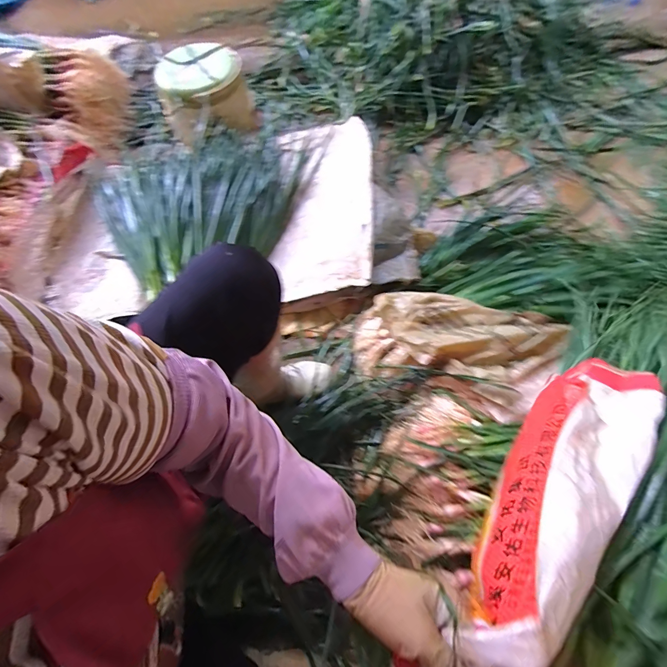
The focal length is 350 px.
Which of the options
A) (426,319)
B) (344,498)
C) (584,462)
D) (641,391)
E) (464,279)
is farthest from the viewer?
(464,279)

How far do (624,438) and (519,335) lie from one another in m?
0.253

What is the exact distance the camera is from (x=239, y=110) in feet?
3.535

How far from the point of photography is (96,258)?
2.940ft

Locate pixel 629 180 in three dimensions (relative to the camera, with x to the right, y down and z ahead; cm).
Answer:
(91.6, -47.4, 107.2)

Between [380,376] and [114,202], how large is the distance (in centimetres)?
87.0

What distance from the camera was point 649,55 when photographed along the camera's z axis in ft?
4.356

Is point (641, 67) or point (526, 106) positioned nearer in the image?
point (526, 106)

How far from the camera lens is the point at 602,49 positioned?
1.321 m

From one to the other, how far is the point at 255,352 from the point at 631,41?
1897 millimetres

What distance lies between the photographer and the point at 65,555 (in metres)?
0.149

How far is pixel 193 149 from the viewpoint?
96.1cm

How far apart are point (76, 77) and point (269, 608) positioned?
1537 millimetres

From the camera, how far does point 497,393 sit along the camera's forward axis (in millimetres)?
611

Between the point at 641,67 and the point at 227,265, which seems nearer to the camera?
the point at 227,265

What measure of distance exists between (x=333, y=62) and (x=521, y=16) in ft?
2.141

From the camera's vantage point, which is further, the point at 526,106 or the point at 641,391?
the point at 526,106

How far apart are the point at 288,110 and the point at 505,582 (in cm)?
139.7

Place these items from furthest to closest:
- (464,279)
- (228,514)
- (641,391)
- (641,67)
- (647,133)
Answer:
(641,67), (647,133), (464,279), (228,514), (641,391)

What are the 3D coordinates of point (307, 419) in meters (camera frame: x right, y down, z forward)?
(-0.054, 0.176, 0.708)

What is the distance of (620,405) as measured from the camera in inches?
17.35

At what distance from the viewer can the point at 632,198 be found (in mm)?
949

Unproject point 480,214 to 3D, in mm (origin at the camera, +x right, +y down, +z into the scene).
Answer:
(427, -345, 1007)
